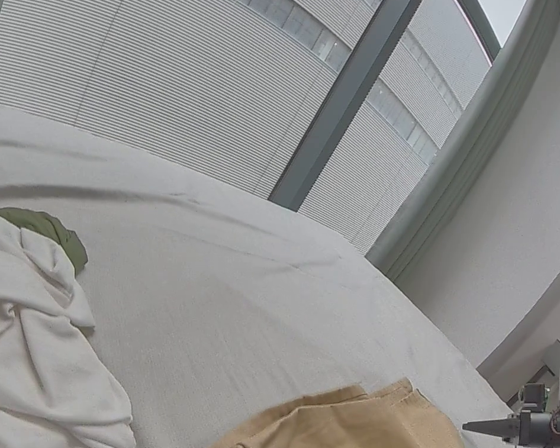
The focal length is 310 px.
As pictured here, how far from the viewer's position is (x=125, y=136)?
3.510 feet

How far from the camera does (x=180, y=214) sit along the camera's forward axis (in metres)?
0.573

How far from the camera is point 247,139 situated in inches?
53.90

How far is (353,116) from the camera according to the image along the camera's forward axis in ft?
4.686

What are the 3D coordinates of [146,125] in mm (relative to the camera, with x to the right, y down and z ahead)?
(-482, -393, 1103)

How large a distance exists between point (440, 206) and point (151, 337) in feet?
6.457

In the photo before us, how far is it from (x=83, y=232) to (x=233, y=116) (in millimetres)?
1053

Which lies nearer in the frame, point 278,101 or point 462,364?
point 462,364

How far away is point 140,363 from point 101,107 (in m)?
1.074

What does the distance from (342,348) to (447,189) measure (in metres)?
1.724

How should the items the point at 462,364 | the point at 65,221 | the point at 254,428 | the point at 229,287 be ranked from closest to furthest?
1. the point at 254,428
2. the point at 65,221
3. the point at 229,287
4. the point at 462,364

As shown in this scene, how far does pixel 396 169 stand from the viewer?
5.669ft

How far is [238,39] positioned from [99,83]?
549 millimetres

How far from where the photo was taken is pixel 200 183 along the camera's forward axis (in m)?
0.949

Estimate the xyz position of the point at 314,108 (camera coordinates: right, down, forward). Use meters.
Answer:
(0.170, -0.548, 1.489)

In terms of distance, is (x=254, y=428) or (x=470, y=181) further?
(x=470, y=181)

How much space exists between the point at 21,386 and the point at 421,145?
6.385ft

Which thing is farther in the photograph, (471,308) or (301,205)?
(471,308)

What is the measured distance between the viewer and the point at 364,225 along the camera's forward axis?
1.793 m

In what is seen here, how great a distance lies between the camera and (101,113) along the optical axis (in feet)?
3.258

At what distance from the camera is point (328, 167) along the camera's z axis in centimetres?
151.4

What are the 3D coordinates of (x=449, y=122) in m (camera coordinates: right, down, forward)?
(0.990, -0.624, 1.764)

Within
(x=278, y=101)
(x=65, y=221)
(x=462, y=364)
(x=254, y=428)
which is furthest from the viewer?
(x=278, y=101)
